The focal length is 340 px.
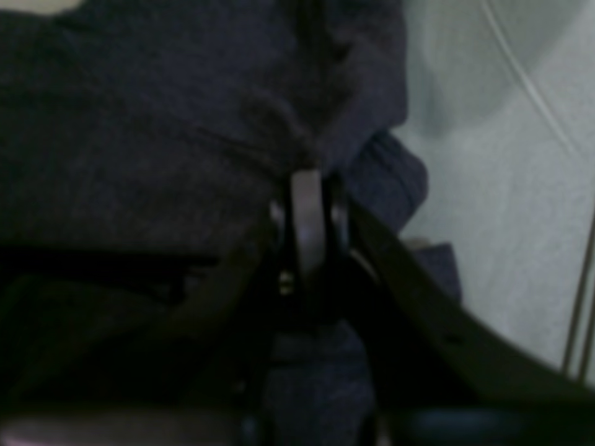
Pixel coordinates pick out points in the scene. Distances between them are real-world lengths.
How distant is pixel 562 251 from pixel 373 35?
0.137m

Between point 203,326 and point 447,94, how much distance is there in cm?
16.3

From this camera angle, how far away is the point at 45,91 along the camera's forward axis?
160mm

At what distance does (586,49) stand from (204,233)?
21.2 centimetres

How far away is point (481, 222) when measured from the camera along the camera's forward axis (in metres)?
0.161

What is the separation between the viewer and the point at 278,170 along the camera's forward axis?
0.495 ft

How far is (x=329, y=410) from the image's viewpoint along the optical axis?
14.1 centimetres

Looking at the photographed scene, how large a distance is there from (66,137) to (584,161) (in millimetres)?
248

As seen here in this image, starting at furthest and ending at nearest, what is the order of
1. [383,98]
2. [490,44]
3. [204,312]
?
[490,44]
[383,98]
[204,312]

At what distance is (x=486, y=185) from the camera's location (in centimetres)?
16.2

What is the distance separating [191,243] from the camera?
0.499 ft

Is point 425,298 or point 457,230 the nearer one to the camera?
point 425,298

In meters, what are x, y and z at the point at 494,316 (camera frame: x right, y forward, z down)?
(0.095, 0.157, 0.045)

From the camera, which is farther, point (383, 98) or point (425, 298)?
point (383, 98)

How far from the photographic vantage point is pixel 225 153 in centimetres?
15.6

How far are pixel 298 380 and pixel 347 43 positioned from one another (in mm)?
144

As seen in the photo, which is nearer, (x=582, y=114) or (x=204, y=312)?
(x=204, y=312)

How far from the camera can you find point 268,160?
15.2cm

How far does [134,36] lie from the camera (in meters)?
0.159

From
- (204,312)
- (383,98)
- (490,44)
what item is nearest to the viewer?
(204,312)

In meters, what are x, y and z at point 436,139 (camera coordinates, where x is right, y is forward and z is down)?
(0.070, 0.166, -0.042)

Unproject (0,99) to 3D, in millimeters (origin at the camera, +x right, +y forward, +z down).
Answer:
(-134, 161, -56)

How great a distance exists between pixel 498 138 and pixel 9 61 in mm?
233
